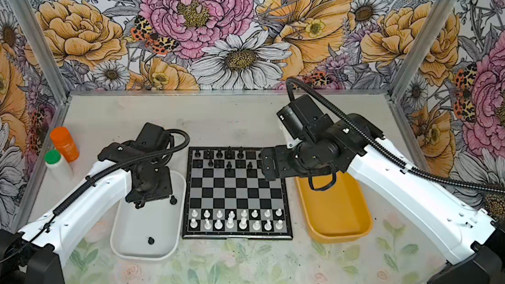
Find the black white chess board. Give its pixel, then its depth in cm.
(229, 192), 97.0 cm
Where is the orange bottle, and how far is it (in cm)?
(63, 141), 100.2 cm
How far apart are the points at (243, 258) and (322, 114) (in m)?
0.458
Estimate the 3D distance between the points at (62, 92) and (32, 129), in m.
0.213
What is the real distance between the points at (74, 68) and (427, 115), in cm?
118.4
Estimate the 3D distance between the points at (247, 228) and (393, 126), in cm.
63.8
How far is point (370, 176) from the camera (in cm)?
50.9
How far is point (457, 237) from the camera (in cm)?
43.3
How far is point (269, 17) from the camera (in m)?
1.066
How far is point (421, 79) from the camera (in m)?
1.157
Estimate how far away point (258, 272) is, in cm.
85.0
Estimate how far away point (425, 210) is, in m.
0.462
